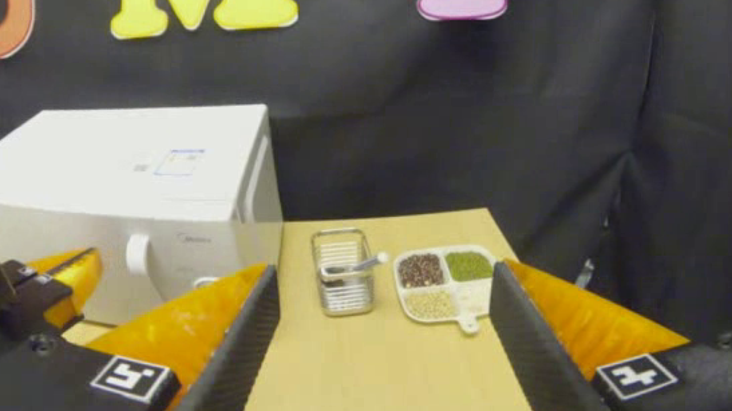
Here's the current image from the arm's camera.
Question: which is nearer, the microwave at pixel (137, 169) or the point at (553, 375)
Answer: The point at (553, 375) is the nearer one.

Question: Is the point at (91, 133) further away from the camera than the point at (660, 47)? Return a boolean.
Answer: False

Question: The point at (367, 396) is how far from the camera? Answer in cm. No need to be exact.
Answer: Around 46 cm.

Question: If you measured straight from the point at (447, 6) to the microwave at pixel (137, 169) with a ruler, what would you get? Answer in cm. No need to be exact.
Answer: approx 58 cm

Question: What depth does the camera see the point at (204, 56) at? Answer in cm. No need to be exact.
Answer: 69 cm, roughly.

